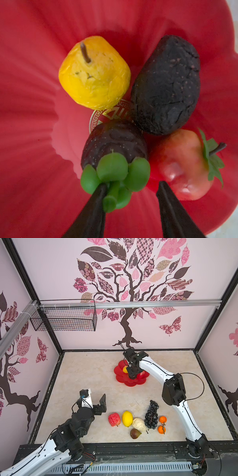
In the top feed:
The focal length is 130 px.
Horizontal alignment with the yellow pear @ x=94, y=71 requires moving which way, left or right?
Left
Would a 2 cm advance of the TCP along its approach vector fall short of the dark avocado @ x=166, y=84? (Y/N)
Y
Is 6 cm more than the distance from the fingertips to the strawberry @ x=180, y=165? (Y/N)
Y
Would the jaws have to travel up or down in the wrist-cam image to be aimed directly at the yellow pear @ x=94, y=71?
Up
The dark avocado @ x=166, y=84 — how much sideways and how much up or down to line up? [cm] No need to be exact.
2 cm to the right, 6 cm up
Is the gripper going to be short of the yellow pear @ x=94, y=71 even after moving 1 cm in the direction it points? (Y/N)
Y
